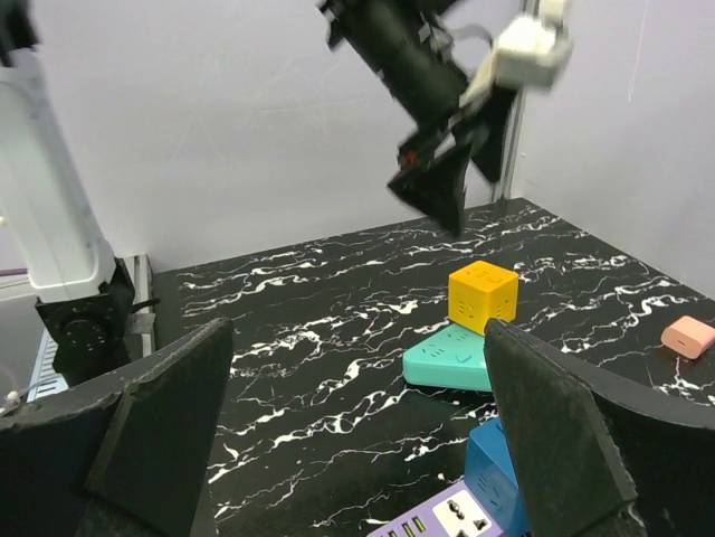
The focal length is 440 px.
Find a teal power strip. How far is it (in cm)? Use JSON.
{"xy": [448, 360], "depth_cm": 47.2}
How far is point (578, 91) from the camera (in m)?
0.741
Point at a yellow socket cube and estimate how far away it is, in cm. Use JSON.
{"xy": [483, 293], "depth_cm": 47.9}
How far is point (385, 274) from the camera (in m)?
0.682
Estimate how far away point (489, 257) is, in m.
0.724
